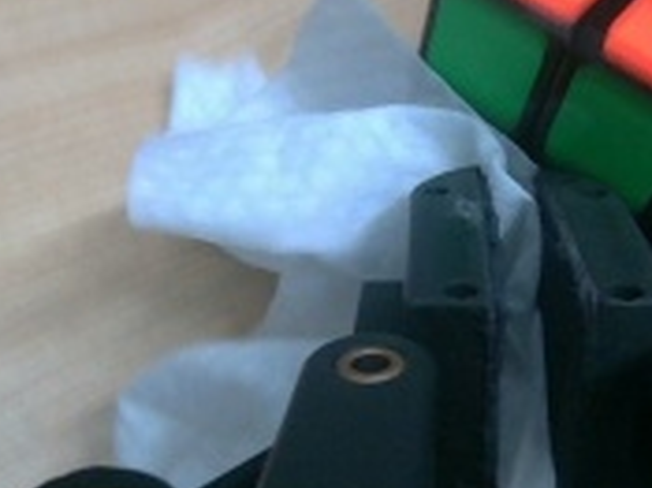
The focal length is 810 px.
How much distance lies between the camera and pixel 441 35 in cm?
9.5

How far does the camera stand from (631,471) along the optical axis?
74mm

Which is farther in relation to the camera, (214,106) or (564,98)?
(214,106)

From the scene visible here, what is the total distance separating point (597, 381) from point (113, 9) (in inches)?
4.91

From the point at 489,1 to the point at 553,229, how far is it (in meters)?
0.030

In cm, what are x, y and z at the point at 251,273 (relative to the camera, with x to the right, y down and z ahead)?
(-1.1, 0.5, 13.2)

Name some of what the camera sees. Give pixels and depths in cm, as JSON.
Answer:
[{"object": "white wipe", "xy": [285, 165], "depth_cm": 9.4}]

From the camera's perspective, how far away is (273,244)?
3.73 inches

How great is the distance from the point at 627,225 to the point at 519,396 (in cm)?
2.2

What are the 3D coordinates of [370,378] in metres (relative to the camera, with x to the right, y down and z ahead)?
(0.004, 0.011, 0.068)

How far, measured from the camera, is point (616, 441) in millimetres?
73

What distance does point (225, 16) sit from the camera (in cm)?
16.2

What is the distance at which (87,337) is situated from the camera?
12.5 cm

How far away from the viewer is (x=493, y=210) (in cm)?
9.1

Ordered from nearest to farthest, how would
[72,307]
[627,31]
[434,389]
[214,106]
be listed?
[434,389] → [627,31] → [72,307] → [214,106]

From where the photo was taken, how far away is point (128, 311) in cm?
12.7

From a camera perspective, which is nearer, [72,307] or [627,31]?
[627,31]

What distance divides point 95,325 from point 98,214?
0.78 inches
